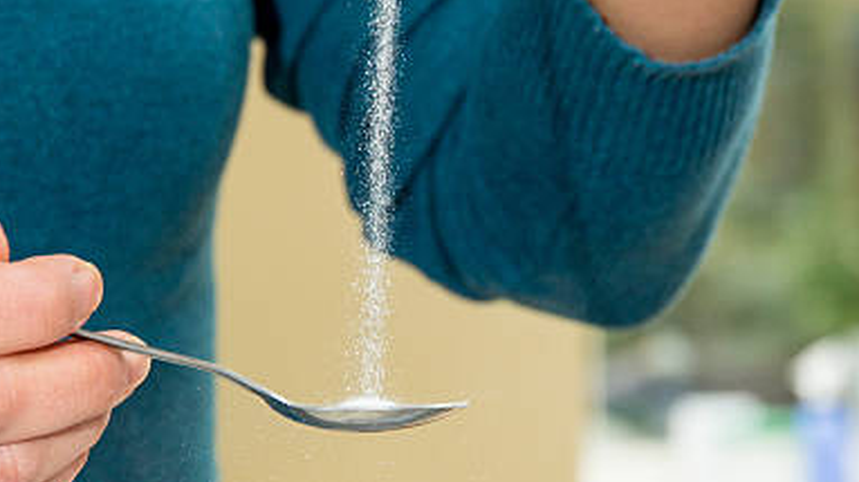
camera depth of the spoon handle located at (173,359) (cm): 62.6
